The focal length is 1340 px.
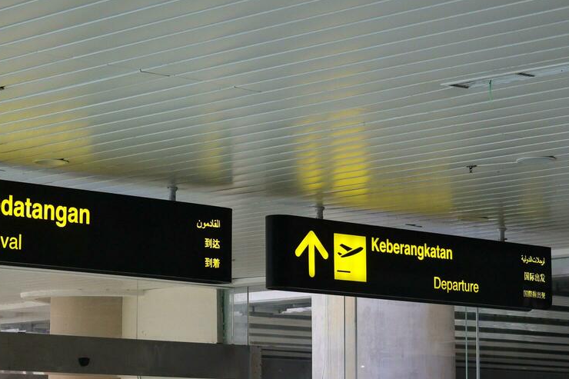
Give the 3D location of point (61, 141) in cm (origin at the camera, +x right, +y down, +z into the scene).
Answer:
(-133, -29, 797)

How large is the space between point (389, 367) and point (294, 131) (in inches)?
249

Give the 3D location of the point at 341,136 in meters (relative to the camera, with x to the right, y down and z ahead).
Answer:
(0.33, -0.31, 7.89)

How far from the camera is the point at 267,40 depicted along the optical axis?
5.97 meters

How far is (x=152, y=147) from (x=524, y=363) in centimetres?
585

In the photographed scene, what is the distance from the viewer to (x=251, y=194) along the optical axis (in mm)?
9675

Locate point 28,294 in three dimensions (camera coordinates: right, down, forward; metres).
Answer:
(-2.74, 1.12, 14.20)

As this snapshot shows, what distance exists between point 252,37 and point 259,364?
8826 millimetres

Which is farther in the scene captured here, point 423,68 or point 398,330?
point 398,330

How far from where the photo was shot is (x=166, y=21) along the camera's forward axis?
18.5 feet

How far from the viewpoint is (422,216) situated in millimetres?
10790

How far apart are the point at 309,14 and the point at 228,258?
3012 millimetres

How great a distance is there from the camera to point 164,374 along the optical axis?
13026mm

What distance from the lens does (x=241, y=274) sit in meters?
14.4

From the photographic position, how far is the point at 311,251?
28.6 ft

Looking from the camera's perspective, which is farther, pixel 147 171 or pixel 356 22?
pixel 147 171

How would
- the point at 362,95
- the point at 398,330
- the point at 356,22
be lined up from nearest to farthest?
the point at 356,22 → the point at 362,95 → the point at 398,330

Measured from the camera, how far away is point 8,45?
6004mm

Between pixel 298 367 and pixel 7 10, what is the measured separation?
920cm

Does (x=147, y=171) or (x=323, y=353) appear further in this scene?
(x=323, y=353)

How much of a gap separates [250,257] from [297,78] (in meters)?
6.48

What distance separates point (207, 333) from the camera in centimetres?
1489

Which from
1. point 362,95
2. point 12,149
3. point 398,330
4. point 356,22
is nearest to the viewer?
point 356,22
